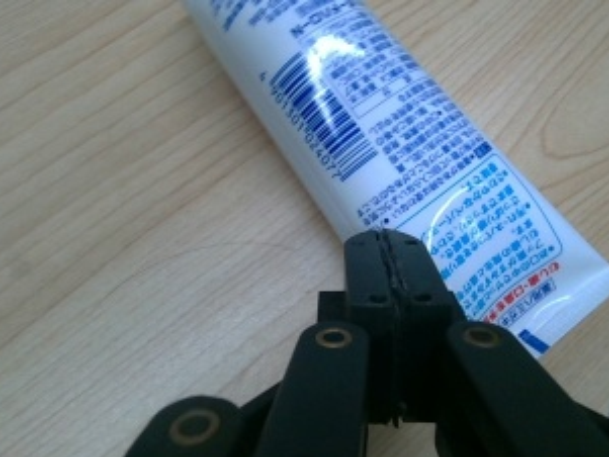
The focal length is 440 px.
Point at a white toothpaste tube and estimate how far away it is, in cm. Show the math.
Location: (401, 168)
Edge pixels: (326, 216), (449, 99)
Apparent size = sqrt((449 - 326)^2 + (216 - 99)^2) = 170 px
Physical size ≈ 4.4 cm
Distance from the camera = focal length * physical size / apparent size = 440 * 4.4 / 170 = 11.4 cm
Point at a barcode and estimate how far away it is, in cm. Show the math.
Location: (316, 112)
Edge pixels: (283, 66), (358, 169)
Apparent size = sqrt((358 - 283)^2 + (169 - 66)^2) = 127 px
Physical size ≈ 3.3 cm
Distance from the camera = focal length * physical size / apparent size = 440 * 3.3 / 127 = 11.4 cm
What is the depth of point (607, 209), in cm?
13.3
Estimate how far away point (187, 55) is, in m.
0.14
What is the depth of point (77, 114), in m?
0.14
